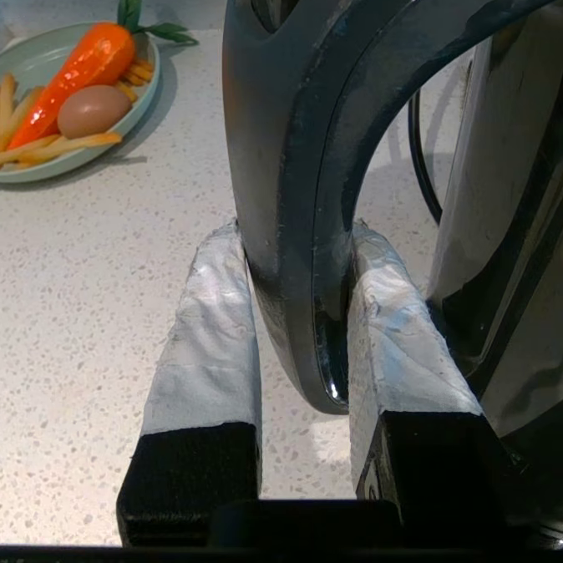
In reality, the egg @ <95, 109> is 37 millimeters wide.
The span of the egg @ <95, 109> along its longest direction is 56 millimeters.
The camera is separated from the orange carrot @ <102, 56> by 448 millimeters.
